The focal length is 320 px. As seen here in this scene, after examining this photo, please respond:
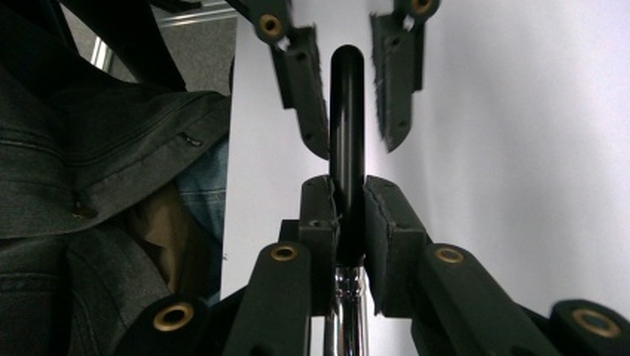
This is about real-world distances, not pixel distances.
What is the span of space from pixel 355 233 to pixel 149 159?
250 mm

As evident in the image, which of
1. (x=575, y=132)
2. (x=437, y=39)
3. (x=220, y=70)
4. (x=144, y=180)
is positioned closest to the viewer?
(x=575, y=132)

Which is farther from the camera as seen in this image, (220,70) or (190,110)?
(220,70)

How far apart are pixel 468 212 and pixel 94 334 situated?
280 mm

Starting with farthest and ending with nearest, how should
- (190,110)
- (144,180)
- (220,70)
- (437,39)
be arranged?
(220,70) > (190,110) > (144,180) > (437,39)

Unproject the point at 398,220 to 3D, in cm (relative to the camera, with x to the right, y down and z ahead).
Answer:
(1.9, 1.0, 7.4)

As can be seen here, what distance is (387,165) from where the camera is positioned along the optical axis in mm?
192

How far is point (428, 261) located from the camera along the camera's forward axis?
65 millimetres

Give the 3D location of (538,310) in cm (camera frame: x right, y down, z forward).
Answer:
(10.8, 6.4, 15.5)

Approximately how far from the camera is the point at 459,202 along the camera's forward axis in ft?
0.583

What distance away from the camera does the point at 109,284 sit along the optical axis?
9.92 inches

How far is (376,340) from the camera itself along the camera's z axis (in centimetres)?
16.3

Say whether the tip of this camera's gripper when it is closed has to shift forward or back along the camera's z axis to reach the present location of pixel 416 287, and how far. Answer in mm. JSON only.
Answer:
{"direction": "back", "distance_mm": 44}

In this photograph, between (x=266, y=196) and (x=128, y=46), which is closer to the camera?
(x=266, y=196)

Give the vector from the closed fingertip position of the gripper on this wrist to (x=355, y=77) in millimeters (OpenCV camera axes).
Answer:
(4, -37, -16)

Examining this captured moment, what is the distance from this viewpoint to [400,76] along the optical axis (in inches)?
4.13

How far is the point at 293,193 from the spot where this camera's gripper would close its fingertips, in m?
0.087

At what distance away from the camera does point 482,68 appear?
20.1 centimetres

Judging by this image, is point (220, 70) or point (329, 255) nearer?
point (329, 255)

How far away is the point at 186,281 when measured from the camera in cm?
27.2

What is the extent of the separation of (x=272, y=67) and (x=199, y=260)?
6.96 inches

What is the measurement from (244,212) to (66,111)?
24.4cm

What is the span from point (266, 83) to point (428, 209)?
13.6 centimetres

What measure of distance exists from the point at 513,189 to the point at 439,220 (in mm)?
44

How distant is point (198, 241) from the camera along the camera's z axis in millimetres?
288

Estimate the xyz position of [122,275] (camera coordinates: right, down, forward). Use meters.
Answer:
(-0.153, 0.078, 0.256)

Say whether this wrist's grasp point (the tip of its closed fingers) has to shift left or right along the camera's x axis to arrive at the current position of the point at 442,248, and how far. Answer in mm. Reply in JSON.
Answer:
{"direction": "right", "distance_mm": 19}
